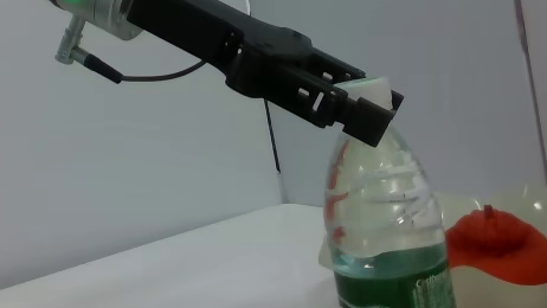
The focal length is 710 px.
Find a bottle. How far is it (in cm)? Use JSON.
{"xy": [386, 242], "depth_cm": 35.4}
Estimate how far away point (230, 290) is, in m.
0.638
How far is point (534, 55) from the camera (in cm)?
60.7
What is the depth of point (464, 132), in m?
0.687
